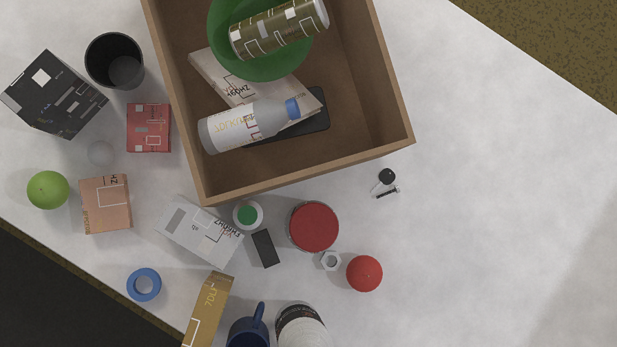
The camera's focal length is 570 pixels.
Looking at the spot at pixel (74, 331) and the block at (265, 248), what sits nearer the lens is the block at (265, 248).
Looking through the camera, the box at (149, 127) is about 93.2 cm away.
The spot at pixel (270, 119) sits 79.3 cm from the camera.
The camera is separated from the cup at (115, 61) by 95.8 cm.
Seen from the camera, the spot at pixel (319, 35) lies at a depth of 99.2 cm.
